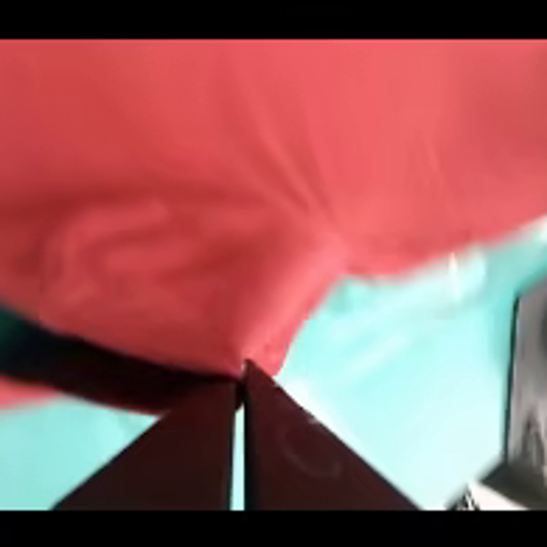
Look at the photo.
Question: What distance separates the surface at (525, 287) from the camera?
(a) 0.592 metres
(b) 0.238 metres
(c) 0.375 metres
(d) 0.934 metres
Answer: (a) 0.592 metres

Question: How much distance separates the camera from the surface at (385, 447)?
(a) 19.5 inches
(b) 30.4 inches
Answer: (a) 19.5 inches

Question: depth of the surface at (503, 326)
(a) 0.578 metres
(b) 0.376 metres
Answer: (a) 0.578 metres

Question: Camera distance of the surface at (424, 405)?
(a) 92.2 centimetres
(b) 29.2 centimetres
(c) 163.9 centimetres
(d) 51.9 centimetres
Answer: (d) 51.9 centimetres

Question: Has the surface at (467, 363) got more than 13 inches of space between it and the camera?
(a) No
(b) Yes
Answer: (b) Yes

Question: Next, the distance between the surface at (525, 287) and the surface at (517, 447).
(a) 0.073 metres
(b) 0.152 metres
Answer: (b) 0.152 metres

